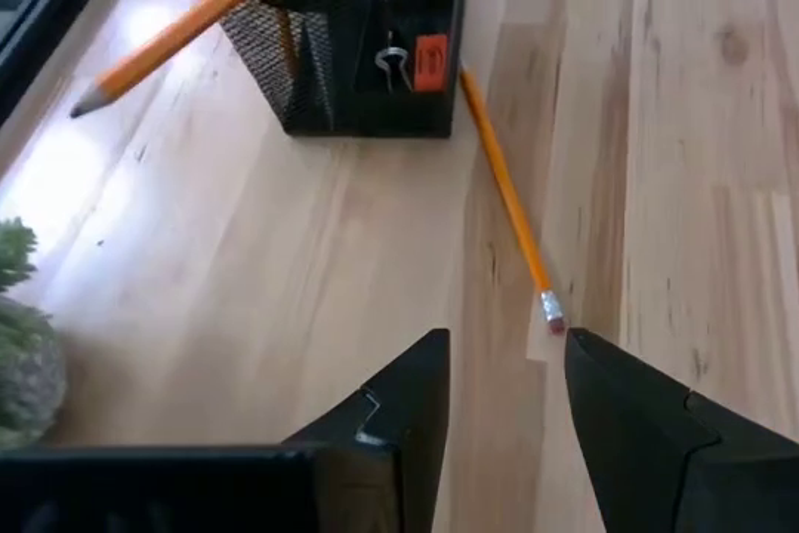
[request] Could you tell me how far to the left or right the organizer seen at (352, 74) is from the fingers?
a) left: 80 millimetres
b) right: 80 millimetres
[reply] a) left: 80 millimetres
[request] How far above or below the gripper's pointing line does the organizer seen at (352, 74) sit in the in-hand camera?
a) up: 67 millimetres
b) down: 67 millimetres
[reply] a) up: 67 millimetres
[request] How far must the jaws travel forward to reach the level of the organizer seen at (352, 74)?
a) 198 millimetres
b) 428 millimetres
c) 91 millimetres
[reply] a) 198 millimetres
[request] Give the depth of the loose pencil seen at (509, 197) relative to the camera.
a) 269 millimetres
b) 170 millimetres
c) 108 millimetres
d) 69 millimetres
[reply] a) 269 millimetres
